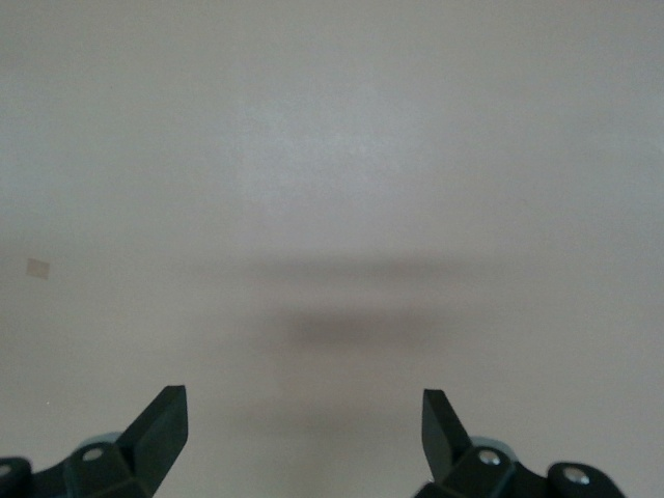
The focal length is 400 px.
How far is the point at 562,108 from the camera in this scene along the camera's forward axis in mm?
505

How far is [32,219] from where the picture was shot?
1.726 ft

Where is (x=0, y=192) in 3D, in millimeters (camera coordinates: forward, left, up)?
(522, 439, 76)

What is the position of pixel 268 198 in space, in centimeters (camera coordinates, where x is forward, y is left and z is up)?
(52.1, 8.6, 6.7)

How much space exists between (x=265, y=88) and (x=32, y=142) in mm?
310

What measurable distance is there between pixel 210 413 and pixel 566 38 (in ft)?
2.222

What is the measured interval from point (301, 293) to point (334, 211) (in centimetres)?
11.7

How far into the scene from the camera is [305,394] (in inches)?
21.78

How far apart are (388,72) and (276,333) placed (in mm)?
368

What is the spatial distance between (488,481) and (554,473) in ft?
0.055

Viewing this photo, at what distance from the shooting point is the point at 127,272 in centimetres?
53.4

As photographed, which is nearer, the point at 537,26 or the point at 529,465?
the point at 537,26

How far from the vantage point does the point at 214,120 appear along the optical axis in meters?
0.509

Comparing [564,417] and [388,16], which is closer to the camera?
[388,16]

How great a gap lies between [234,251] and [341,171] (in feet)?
0.572

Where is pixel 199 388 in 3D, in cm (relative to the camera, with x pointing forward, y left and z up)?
(55.3, 18.7, -19.1)

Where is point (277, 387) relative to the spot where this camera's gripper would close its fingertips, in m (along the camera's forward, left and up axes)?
(0.388, 0.068, -0.129)

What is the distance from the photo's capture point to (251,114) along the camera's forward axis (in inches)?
20.00

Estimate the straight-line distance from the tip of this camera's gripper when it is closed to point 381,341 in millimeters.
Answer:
392

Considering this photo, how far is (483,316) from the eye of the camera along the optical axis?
1.768 feet

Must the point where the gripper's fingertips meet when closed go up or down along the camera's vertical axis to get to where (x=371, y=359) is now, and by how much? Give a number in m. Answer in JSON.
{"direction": "down", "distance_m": 0.088}

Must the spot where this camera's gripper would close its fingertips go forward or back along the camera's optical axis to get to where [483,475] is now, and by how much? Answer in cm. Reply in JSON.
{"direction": "back", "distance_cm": 6.7}

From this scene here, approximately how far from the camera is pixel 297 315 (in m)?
0.539

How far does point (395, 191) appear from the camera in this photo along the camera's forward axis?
519 mm

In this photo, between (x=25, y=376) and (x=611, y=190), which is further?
(x=25, y=376)
